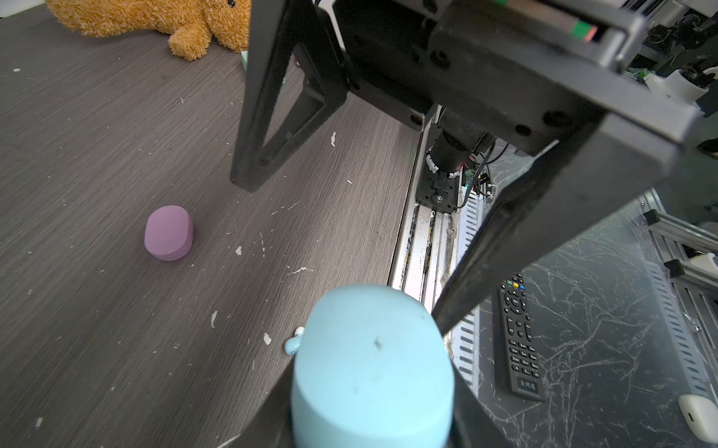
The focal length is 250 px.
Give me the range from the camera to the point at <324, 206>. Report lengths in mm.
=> 372 mm.
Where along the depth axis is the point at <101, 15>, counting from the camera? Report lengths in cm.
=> 38.8 cm.
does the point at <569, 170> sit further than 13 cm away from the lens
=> No.
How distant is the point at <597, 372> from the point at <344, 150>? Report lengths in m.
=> 0.479 m.
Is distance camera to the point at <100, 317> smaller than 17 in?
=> Yes.
